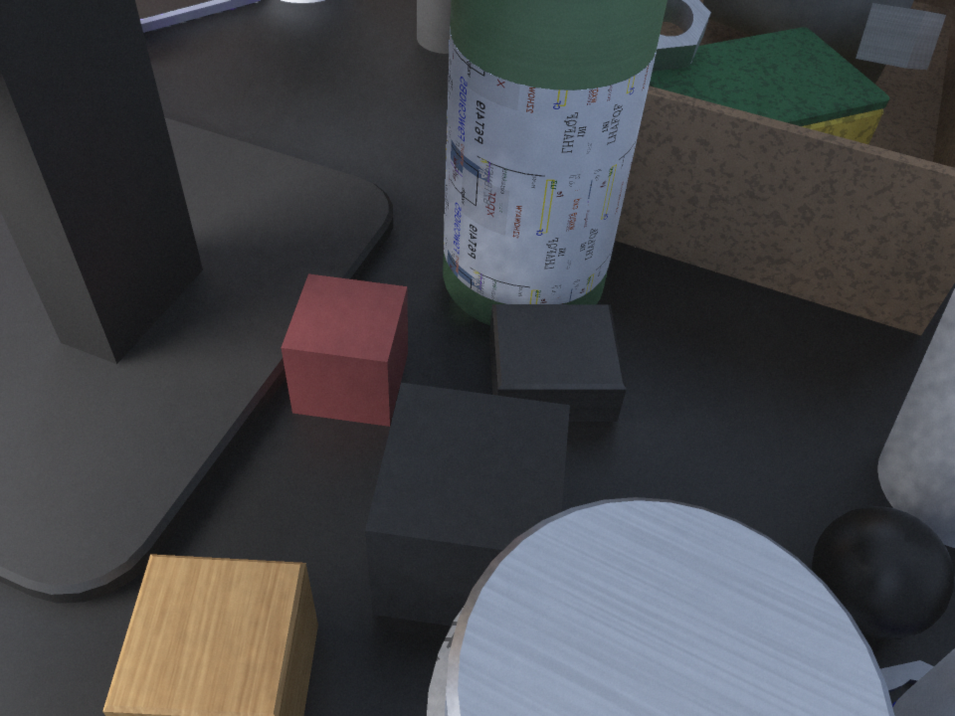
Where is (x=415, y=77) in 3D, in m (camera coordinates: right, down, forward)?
(-0.033, -0.150, 0.476)

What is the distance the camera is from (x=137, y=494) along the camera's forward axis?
290mm

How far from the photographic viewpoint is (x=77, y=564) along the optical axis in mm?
273

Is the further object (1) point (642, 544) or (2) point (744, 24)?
(2) point (744, 24)

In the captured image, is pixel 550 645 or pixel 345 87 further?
pixel 345 87

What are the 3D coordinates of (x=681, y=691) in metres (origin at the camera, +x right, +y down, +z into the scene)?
(0.036, 0.058, 0.156)

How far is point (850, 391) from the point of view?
13.66 inches

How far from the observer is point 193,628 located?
22.8 centimetres

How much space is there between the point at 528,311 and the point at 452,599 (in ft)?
0.388

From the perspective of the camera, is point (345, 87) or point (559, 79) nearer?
point (559, 79)

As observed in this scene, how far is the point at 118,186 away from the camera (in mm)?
294

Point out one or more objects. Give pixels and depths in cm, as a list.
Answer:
- cube (458, 494): 24.7 cm

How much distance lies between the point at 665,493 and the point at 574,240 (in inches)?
3.79

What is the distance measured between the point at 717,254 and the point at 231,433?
21.4 centimetres

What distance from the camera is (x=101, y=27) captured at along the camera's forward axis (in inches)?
10.36

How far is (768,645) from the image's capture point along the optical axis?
16.2cm

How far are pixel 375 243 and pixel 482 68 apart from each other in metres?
0.115

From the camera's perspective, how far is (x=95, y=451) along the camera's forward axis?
29.9 centimetres
